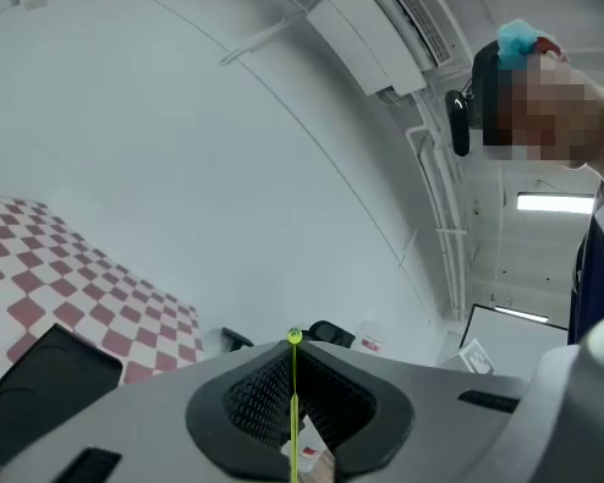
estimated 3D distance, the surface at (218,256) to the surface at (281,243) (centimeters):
40.4
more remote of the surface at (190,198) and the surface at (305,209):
surface at (305,209)
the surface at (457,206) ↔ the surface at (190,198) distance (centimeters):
253.5
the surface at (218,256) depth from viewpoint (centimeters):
95.4
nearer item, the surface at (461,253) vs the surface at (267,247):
surface at (267,247)
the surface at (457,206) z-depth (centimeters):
175.9
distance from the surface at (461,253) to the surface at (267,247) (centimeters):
259.1
